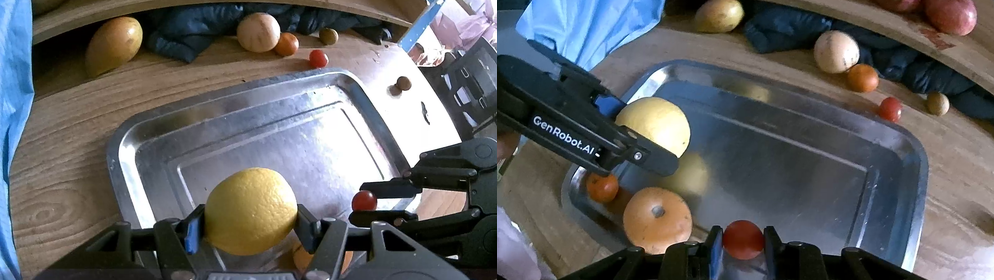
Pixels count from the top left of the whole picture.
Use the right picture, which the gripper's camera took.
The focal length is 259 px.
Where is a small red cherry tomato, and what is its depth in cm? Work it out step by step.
Position in the image: (742, 238)
Opposite edges: (743, 220), (743, 260)
Span in pixels = 260 - 220 = 40 px
True span ≈ 2.2 cm
Distance = focal length · true span / span in pixels = 259 · 2.2 / 40 = 14.2 cm
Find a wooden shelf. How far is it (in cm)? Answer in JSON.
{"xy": [843, 2], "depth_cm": 22.4}
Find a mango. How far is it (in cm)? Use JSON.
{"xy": [718, 14], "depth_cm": 27.8}
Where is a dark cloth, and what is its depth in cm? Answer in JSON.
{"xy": [785, 30], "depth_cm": 26.7}
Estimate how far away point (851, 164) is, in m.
0.20
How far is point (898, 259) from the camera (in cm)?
15.6
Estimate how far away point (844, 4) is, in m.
0.22
